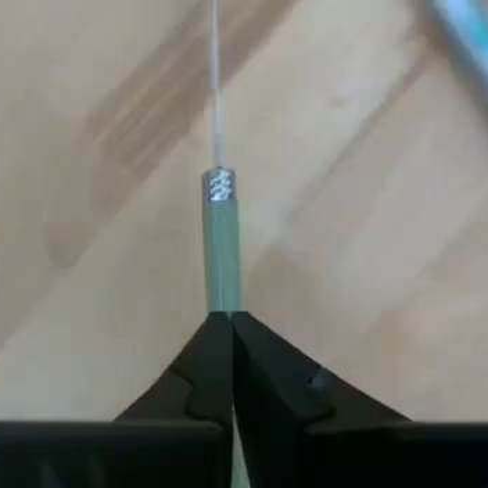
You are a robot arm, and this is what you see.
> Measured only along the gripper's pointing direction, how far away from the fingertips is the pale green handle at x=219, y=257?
Around 4.3 centimeters
